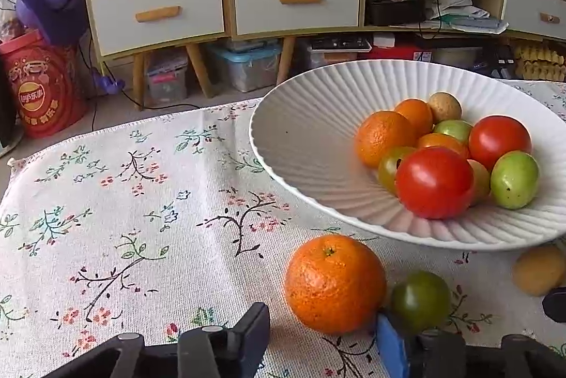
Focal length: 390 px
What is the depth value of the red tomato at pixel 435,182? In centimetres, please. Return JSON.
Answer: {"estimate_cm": 16.0}
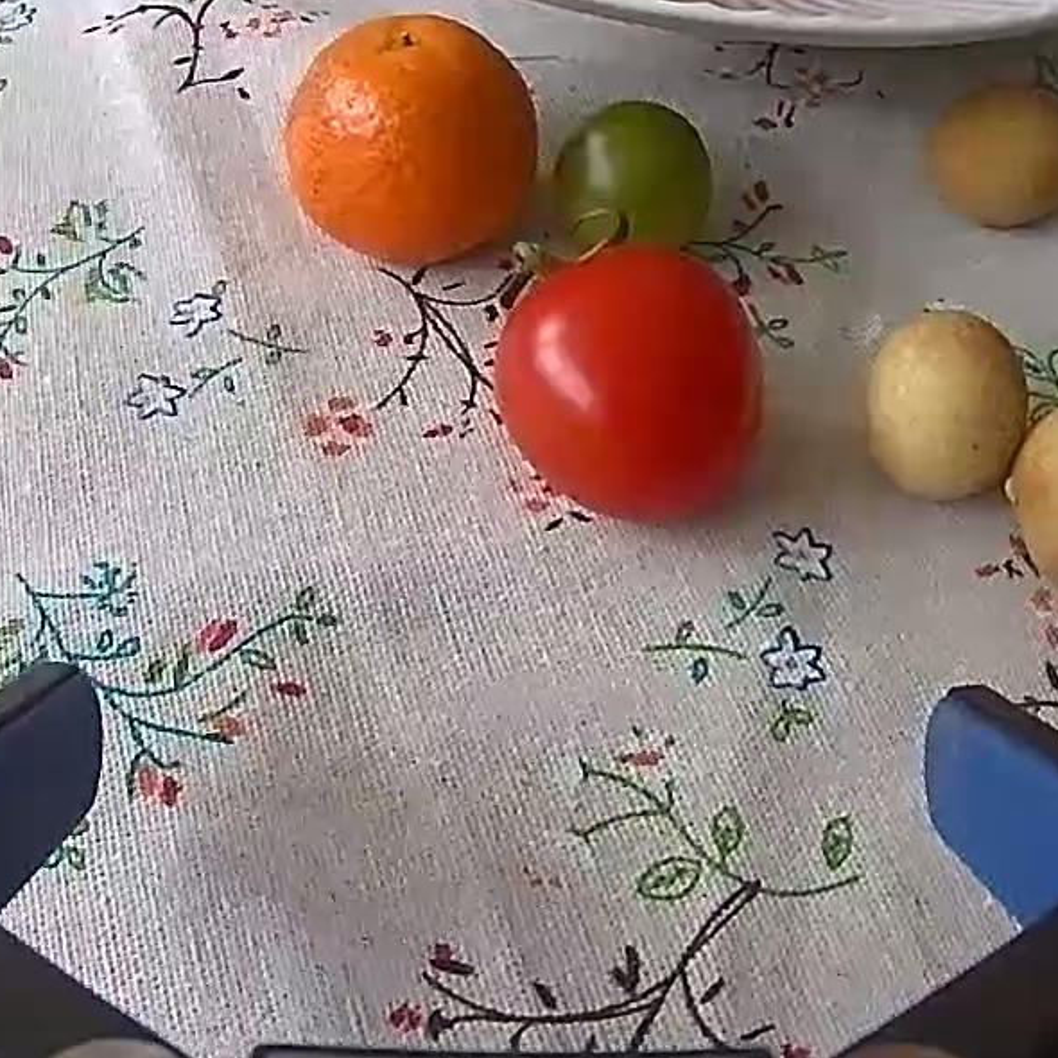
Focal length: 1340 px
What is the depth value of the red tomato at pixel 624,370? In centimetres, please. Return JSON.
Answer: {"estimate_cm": 17.0}
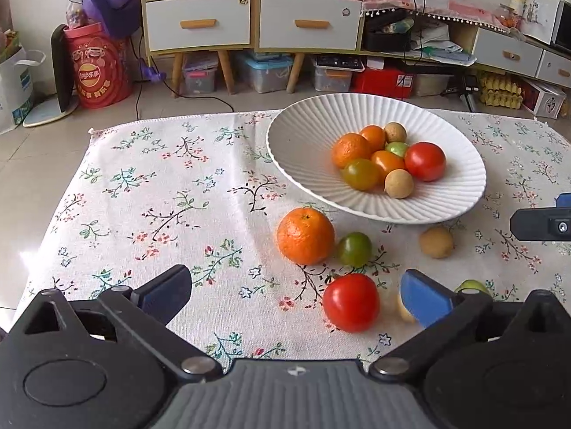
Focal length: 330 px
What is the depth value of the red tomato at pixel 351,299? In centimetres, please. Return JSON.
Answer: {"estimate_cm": 18.5}
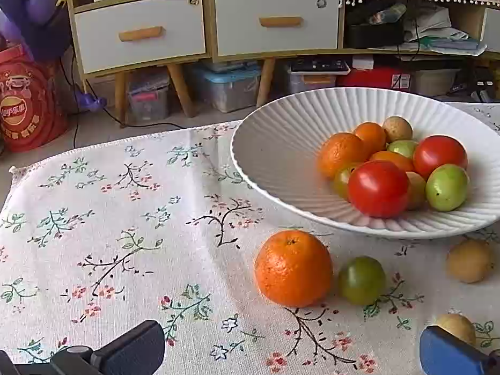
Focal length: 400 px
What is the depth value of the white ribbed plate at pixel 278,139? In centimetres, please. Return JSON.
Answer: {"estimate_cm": 29.9}
